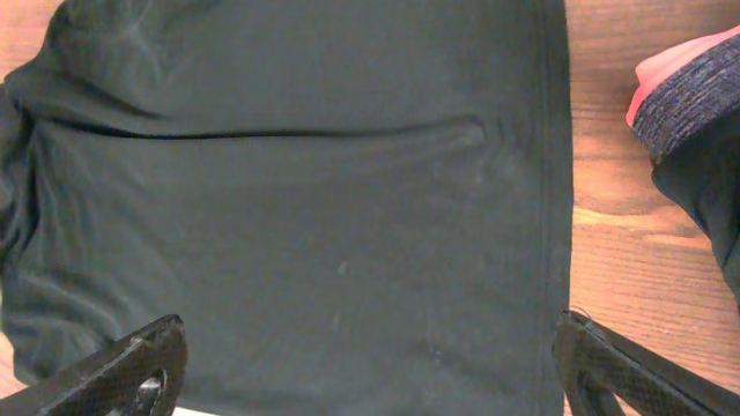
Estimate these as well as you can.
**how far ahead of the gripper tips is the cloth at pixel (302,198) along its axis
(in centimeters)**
22.5

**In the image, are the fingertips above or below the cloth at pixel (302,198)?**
below

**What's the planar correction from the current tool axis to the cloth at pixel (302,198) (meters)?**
0.057 left, 0.057 down

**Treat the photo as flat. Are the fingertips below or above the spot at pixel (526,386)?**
above

